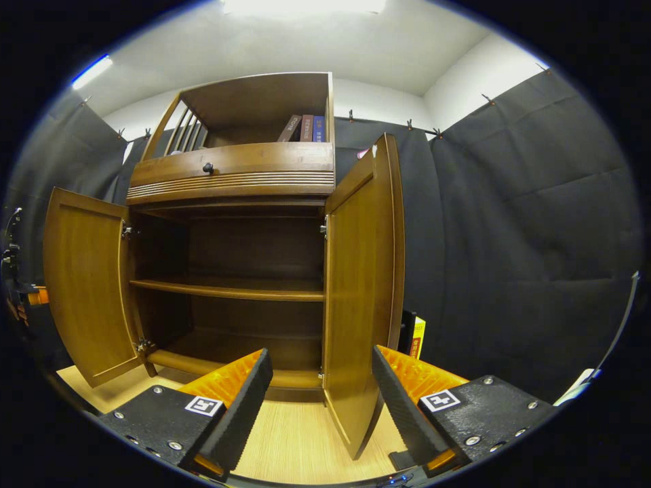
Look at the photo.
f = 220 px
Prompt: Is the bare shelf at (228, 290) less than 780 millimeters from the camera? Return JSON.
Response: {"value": true}

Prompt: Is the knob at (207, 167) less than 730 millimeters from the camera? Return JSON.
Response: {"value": true}

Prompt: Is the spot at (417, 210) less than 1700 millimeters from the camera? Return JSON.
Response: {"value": true}

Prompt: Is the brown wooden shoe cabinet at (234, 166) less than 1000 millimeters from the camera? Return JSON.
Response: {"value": true}

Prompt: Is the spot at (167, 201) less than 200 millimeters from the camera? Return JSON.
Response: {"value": false}

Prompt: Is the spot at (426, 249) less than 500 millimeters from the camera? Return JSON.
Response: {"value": false}

